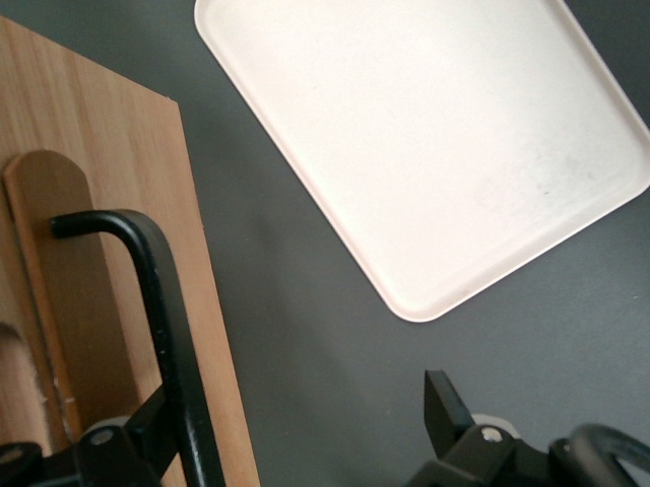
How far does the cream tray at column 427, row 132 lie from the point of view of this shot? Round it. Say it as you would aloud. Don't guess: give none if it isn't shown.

Thirty-six centimetres.

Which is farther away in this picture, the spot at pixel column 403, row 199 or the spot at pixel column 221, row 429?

The spot at pixel column 403, row 199.

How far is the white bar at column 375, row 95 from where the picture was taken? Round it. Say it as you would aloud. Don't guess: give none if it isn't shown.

none

